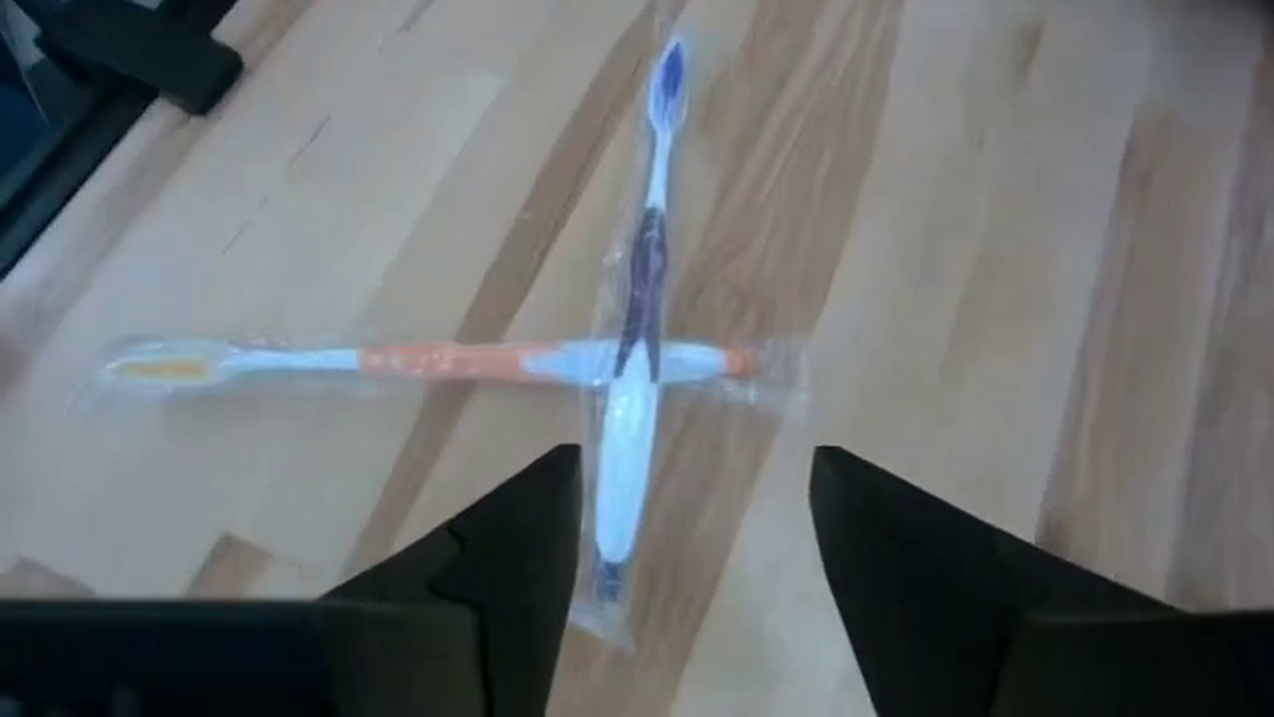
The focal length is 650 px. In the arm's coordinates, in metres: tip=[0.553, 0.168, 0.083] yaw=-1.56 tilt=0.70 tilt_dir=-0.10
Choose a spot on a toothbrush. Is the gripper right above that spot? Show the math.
Toothbrush: at (626, 455)
Going straight down, the gripper lands at: (648, 519)
Error right in the image ~ -0.008 m
Error up in the image ~ 0.015 m
Image right, in the arm's axes = (cos(yaw), sin(yaw)) = (cos(-1.56), sin(-1.56)) = (0.011, -1.000)
Image up, in the arm's axes = (-sin(yaw), cos(yaw)) = (1.000, 0.011)
Move = error right * image right + error up * image up = -0.008 * (0.011, -1.000) + 0.015 * (1.000, 0.011) = (0.015, 0.008) m
New position = tip + move = (0.553, 0.168) + (0.015, 0.008) = (0.568, 0.176) m
Length of the move = sqrt(0.015**2 + 0.008**2) = 0.017 m
Lined up (within 0.02 m)? 0.017 < 0.02, so yes
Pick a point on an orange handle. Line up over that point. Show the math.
Orange handle: at (440, 359)
Going straight down, the gripper lands at: (648, 519)
Error right in the image ~ -0.064 m
Error up in the image ~ 0.047 m
Image right, in the arm's axes = (cos(yaw), sin(yaw)) = (cos(-1.56), sin(-1.56)) = (0.011, -1.000)
Image up, in the arm's axes = (-sin(yaw), cos(yaw)) = (1.000, 0.011)
Move = error right * image right + error up * image up = -0.064 * (0.011, -1.000) + 0.047 * (1.000, 0.011) = (0.046, 0.065) m
New position = tip + move = (0.553, 0.168) + (0.046, 0.065) = (0.599, 0.233) m
Length of the move = sqrt(0.046**2 + 0.065**2) = 0.080 m
Already lined up (within 0.02 m)? 0.080 >= 0.02, so no
